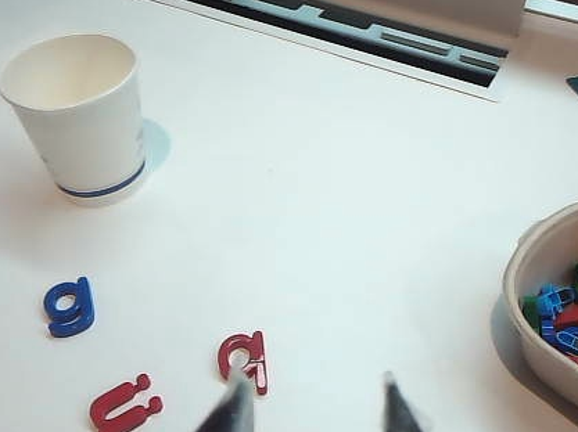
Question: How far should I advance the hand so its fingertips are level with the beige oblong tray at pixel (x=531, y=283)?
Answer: 18.1 centimeters

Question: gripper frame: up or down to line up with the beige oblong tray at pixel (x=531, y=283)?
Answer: down

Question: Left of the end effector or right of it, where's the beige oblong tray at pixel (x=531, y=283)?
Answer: right

